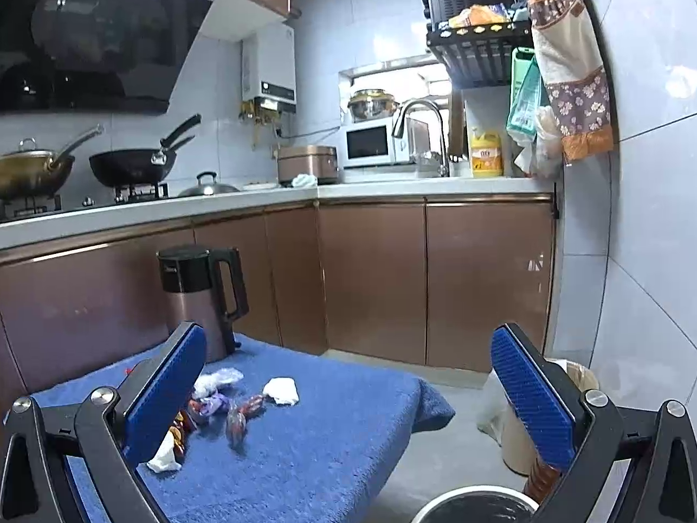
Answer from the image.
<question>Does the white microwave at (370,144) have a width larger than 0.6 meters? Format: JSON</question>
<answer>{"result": false}</answer>
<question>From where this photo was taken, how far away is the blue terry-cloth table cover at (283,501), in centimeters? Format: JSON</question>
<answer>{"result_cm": 28.6}</answer>
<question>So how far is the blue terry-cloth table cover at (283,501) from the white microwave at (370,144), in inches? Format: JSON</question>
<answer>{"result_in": 66.7}</answer>
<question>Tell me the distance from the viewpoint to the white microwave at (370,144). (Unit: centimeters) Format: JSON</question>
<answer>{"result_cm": 178.3}</answer>
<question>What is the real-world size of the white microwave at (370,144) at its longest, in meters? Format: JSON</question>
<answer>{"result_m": 0.489}</answer>
